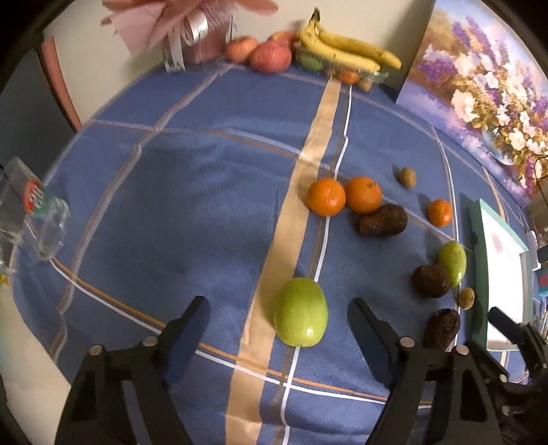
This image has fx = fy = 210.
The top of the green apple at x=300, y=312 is 31 mm above the table.
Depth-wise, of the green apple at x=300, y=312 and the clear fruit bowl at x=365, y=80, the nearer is the green apple.
